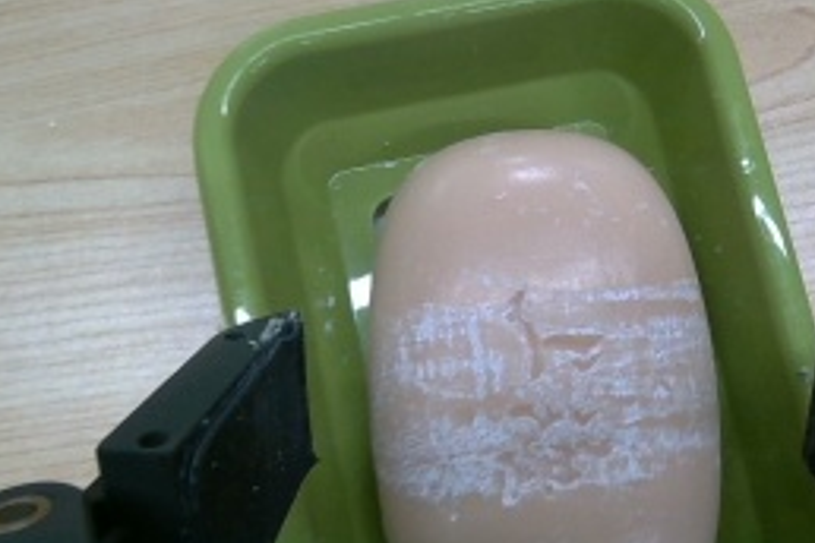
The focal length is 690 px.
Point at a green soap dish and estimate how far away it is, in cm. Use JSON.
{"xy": [589, 52], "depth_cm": 12.3}
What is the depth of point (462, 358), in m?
0.103
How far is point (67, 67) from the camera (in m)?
0.147
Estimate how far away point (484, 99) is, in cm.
12.8
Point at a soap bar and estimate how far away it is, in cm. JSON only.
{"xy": [541, 377], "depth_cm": 10.3}
